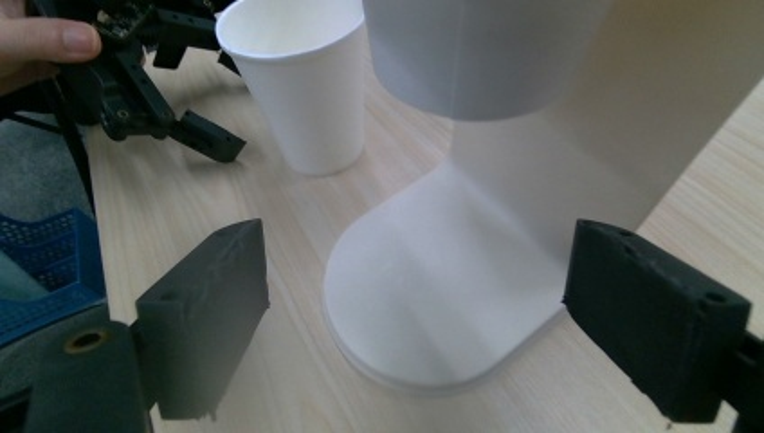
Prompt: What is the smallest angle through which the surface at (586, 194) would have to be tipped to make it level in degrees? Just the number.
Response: 87

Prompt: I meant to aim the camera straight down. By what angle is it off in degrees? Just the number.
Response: 37

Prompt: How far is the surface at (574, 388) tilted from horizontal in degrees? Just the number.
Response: 0

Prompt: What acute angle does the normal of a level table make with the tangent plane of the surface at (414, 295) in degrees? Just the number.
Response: 89

